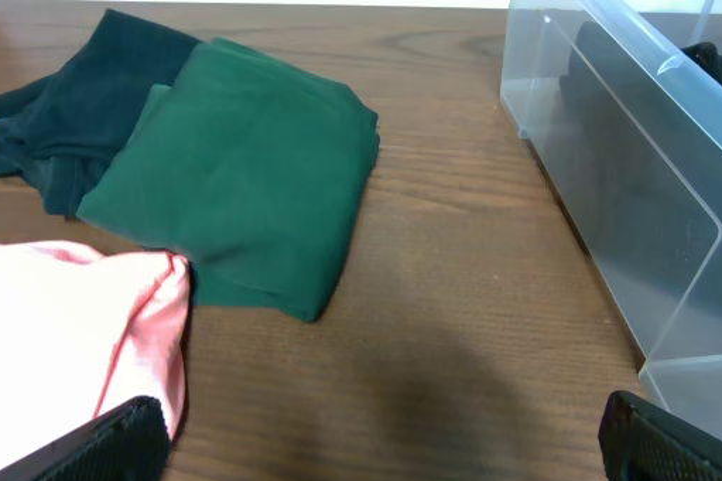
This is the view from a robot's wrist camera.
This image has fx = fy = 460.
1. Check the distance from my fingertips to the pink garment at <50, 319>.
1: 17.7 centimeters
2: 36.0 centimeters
1
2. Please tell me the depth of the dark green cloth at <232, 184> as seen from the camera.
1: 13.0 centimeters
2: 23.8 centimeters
2
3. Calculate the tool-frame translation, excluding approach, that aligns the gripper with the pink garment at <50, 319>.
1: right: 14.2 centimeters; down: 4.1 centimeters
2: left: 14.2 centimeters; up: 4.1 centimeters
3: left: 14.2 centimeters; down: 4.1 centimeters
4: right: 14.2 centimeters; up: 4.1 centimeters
3
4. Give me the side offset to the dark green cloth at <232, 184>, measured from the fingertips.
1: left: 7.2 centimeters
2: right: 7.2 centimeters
1
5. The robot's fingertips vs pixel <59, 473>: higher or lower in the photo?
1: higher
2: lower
1
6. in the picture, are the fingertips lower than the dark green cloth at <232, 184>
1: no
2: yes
2
